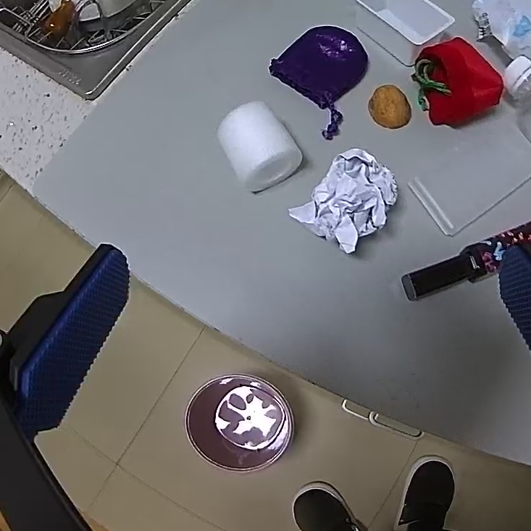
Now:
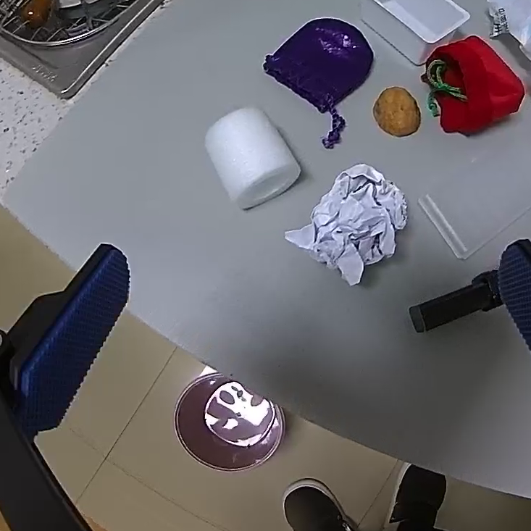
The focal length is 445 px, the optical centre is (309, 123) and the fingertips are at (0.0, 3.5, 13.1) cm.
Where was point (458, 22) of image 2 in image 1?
[444, 26]
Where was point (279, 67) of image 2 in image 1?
[283, 69]
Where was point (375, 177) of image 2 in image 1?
[367, 158]
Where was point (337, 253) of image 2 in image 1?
[334, 224]
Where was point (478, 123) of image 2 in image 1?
[462, 115]
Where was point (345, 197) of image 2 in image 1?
[340, 175]
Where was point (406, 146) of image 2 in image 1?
[398, 136]
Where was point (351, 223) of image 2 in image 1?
[346, 197]
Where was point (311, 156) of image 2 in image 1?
[312, 146]
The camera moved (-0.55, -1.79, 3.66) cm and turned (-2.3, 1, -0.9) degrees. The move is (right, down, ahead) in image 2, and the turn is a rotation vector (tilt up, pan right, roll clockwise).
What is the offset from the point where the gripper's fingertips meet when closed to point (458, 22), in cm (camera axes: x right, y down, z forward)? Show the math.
In image 1: (444, 26)
Lens distortion: too large to triangulate
Depth by eye ≈ 31.4 cm
Right of the camera ≈ 11.2 cm
Down from the camera ≈ -7.5 cm
Offset = (right, down, depth) - fingertips = (11.2, -7.5, 31.4) - (0.0, 3.5, 13.1) = (11.2, -11.0, 18.3) cm
Would the fingertips close on that exact spot? no
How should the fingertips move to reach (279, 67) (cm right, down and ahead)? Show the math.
In image 1: (283, 69)
Lens distortion: small
With the camera's turn undone = (283, 69) rotated by (2.3, -1, 0.9) degrees = (276, 50)
Disparity in y = 50 - 67 = -17 px
Pixels from centre = 50 - 123 = -73 px
Depth = (focal length × move down - pixels from centre × move ahead) / disparity = (445 × (-1.79) - (-73) × 3.66) / (-17) = (-796.55 - (-267.18)) / (-17) = -529.37 / (-17) = 31.1 cm
Right of the camera = (x - centre x) × depth / focal length = (279 - 309) × 31.1 / 445 = -2.1 cm
Down from the camera = (y - centre y) × depth / focal length = (67 - 123) × 31.1 / 445 = -3.9 cm
Offset = (right, down, depth) - fingertips = (-2.1, -3.9, 31.1) - (0.0, 3.5, 13.1) = (-2.1, -7.4, 18.0) cm
Would the fingertips close on that exact spot? no
